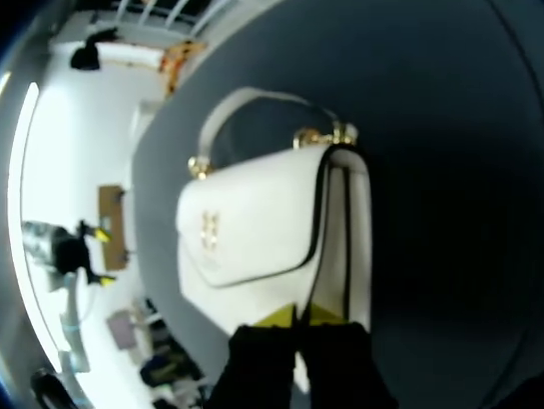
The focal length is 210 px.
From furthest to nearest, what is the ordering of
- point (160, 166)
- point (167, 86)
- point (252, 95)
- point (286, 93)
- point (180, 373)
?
point (167, 86) → point (180, 373) → point (160, 166) → point (252, 95) → point (286, 93)

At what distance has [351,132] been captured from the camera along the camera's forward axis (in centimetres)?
13.6

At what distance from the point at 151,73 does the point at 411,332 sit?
3.495 meters

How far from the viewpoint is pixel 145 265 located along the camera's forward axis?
0.718 m

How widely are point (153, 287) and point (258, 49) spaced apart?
0.766 meters

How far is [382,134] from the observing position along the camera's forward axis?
4.75 inches

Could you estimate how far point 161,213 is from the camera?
46.8 cm

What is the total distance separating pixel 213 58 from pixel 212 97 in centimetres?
9.8

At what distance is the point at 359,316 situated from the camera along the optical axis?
0.116 meters

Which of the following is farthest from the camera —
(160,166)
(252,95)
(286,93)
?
(160,166)

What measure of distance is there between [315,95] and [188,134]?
10.38 inches

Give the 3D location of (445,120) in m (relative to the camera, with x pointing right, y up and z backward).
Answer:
(0.102, 0.055, -0.089)

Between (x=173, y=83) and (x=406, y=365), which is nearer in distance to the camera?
(x=406, y=365)

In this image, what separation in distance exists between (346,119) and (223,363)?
1.309ft

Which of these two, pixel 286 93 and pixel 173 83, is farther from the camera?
pixel 173 83

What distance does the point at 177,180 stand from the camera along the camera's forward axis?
1.229ft

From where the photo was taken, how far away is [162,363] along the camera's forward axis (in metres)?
1.860

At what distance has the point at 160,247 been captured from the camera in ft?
1.624

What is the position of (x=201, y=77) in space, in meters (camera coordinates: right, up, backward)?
(-0.137, 0.235, -0.329)

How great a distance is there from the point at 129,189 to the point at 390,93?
2.823 meters

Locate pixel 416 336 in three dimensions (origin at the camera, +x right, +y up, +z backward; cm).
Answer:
(9.5, -8.8, -9.7)

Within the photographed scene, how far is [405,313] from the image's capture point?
10.6 centimetres
